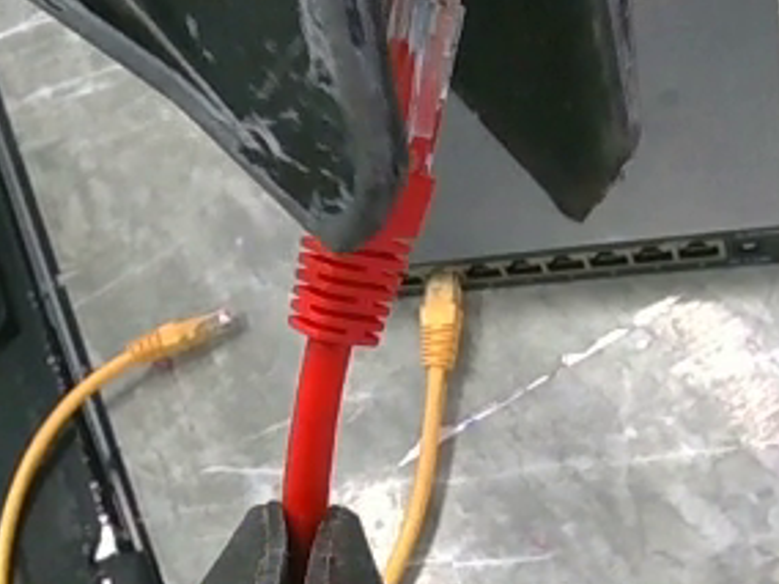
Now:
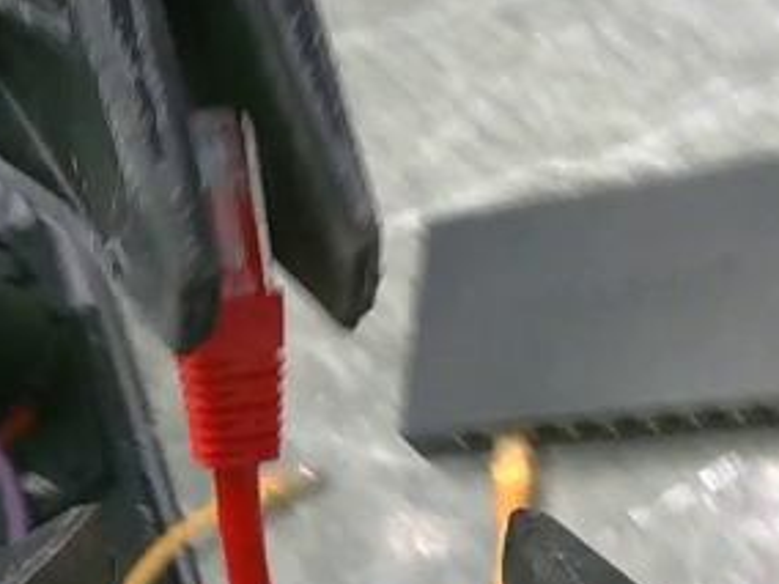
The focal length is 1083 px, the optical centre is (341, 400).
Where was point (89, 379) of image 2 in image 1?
out of view
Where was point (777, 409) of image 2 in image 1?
[716, 249]
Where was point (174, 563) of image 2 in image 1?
[83, 415]
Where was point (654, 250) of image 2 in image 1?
hidden
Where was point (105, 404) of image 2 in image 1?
[5, 250]
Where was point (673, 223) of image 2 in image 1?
hidden
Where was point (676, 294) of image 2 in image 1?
hidden
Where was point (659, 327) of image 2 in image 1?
hidden
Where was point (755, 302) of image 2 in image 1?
[697, 136]
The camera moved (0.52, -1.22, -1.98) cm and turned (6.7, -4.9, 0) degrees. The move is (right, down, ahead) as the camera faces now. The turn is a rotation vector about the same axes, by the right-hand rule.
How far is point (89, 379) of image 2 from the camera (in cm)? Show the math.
In image 1: out of view, so can't triangulate
Estimated depth ≈ 54.1 cm
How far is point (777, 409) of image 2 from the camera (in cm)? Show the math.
In image 1: (716, 249)
Lens distortion: small
With the camera's turn undone = (716, 249) rotated by (-6.7, 4.9, 0) degrees = (819, 374)
Disparity in x = 819 − 777 = 42 px
Pixels from centre = 819 − 341 = 478 px
Depth = (focal length × move right − pixels from centre × move ahead) ÷ disparity = (1083 × 0.52 − 478 × (-1.98)) ÷ 42 = (563.16 − (-946.44)) ÷ 42 = 1509.6 ÷ 42 = 35.9 cm
